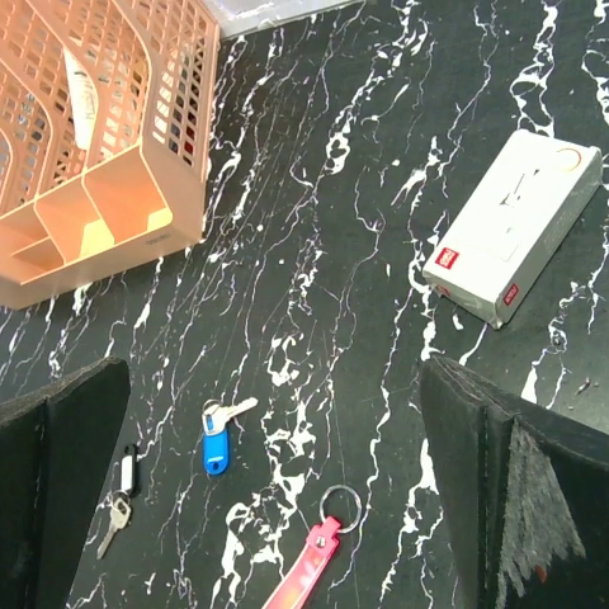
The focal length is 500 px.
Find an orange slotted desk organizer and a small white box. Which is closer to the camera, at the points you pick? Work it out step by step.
Orange slotted desk organizer: at (61, 216), depth ≈ 54.9 cm
Small white box: at (541, 183), depth ≈ 30.0 cm
Comparison: 30.0 < 54.9
Answer: small white box
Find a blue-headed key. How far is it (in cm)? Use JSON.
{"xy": [216, 415], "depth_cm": 41.2}
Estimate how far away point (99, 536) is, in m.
0.441
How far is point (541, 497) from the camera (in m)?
0.079
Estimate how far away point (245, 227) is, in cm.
47.6
